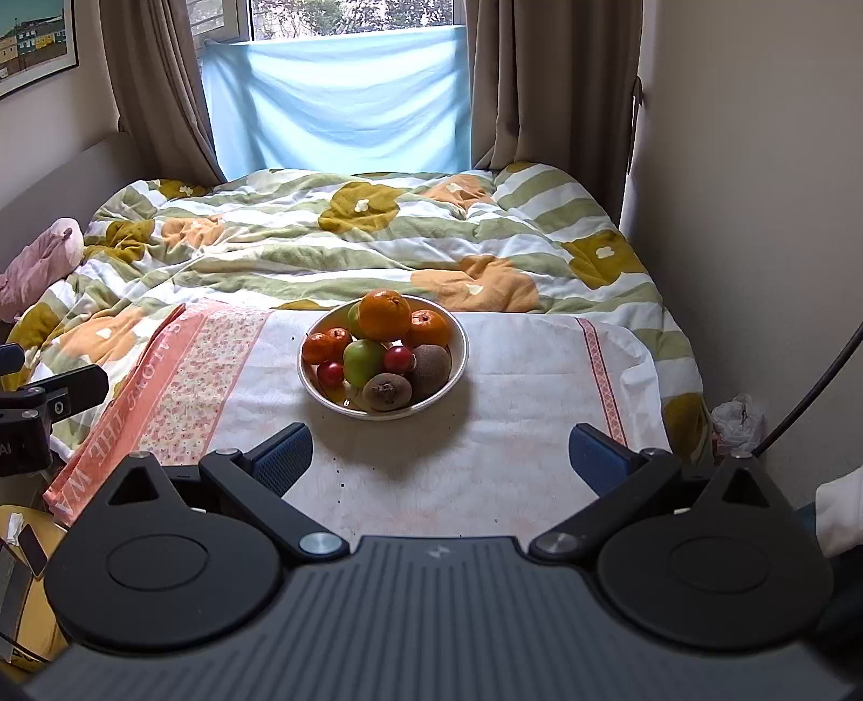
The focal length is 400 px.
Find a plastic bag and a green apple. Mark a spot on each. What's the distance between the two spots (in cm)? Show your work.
Plastic bag: pixel (736, 421), depth ≈ 68.2 cm
Green apple: pixel (362, 359), depth ≈ 42.2 cm
Gap in the image plane ≈ 75.2 cm
Depth gap = 68.2 - 42.2 = 26.0 cm
Total distance = √(gap in the image plane² + depth gap²) = √(75.2² + 26.0²) = 79.6 cm
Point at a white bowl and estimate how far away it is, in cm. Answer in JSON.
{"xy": [456, 371], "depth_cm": 44.5}
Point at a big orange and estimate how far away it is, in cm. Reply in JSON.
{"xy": [384, 314], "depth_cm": 42.4}
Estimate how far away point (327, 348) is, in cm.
44.8
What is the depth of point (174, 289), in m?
0.950
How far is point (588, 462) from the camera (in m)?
0.114
